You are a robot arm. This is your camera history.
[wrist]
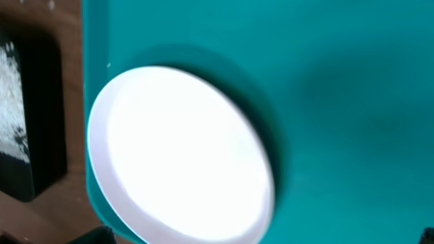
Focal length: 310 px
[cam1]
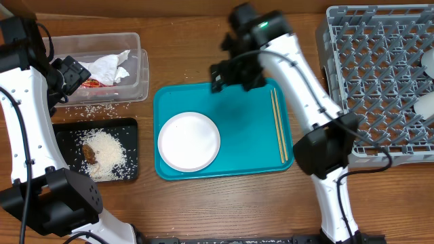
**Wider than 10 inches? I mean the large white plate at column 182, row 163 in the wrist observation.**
Nope

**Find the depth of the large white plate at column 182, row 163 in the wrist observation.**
Its depth is about 11.7 inches.

